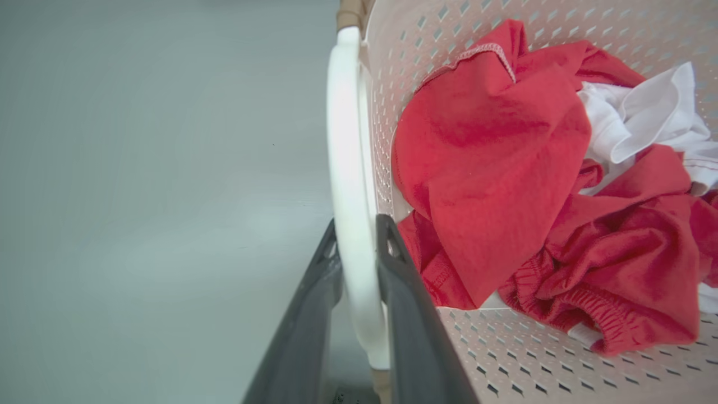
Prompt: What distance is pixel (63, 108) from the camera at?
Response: 32.7 centimeters.

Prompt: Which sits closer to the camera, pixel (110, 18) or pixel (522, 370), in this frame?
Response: Pixel (522, 370).

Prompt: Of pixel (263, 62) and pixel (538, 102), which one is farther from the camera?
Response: Pixel (263, 62).

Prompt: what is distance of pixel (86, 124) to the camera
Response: 33.0 centimeters.

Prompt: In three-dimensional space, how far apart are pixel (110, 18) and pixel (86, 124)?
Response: 14.2 centimeters.

